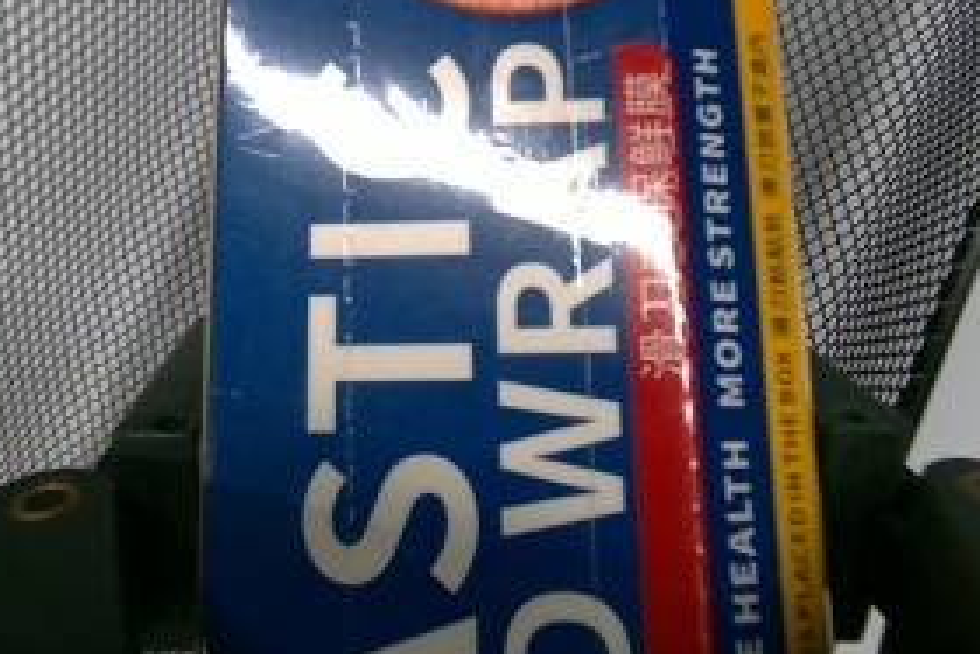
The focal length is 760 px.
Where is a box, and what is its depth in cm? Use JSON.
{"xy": [512, 505], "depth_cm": 6.5}
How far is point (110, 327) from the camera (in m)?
0.22
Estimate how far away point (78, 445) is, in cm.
21.5
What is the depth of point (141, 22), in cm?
22.4
